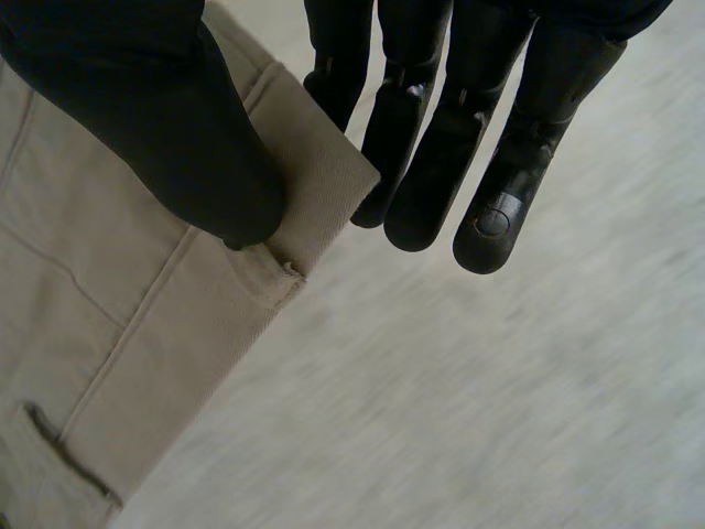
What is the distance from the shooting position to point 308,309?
558mm

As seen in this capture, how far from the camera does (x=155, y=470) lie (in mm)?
490

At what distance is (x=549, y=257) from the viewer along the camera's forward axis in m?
0.60

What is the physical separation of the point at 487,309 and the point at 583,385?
15.5cm

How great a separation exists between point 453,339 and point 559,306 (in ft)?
0.52

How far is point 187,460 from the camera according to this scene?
0.50m

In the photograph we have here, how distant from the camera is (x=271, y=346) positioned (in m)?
0.54

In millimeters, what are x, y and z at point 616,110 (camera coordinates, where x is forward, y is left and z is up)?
(689, -429, 241)

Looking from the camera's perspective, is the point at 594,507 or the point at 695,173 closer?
the point at 594,507

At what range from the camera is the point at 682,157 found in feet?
2.21

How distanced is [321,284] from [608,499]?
0.44m

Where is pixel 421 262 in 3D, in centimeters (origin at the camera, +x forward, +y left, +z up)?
(58.8, -9.8, -0.3)

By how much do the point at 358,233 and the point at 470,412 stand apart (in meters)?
0.27

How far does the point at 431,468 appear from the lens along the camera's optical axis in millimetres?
514

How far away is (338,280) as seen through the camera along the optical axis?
57.2 cm

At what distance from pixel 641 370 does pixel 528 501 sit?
232mm

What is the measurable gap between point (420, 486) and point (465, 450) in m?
0.07

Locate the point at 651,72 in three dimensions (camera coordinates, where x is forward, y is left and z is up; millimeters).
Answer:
(717, -505, 315)

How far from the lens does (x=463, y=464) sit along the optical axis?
518 millimetres

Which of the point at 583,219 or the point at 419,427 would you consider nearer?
the point at 419,427
